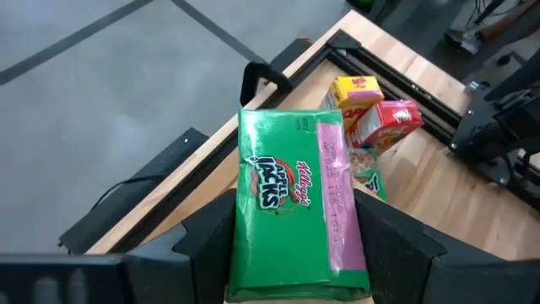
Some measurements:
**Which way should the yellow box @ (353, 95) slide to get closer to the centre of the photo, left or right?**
Left

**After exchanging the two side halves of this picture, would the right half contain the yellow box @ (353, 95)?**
No

